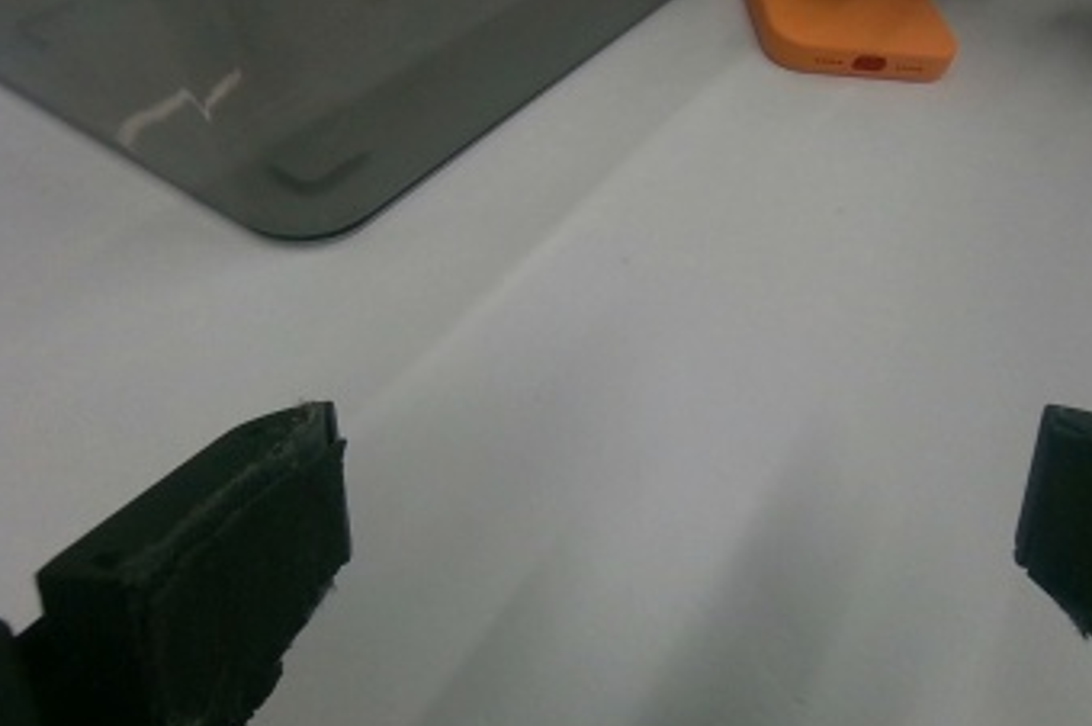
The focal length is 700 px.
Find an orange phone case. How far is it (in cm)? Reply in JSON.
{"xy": [830, 36], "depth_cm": 25.8}
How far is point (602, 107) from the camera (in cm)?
23.3
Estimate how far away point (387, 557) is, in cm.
13.9
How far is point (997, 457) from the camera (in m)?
0.171
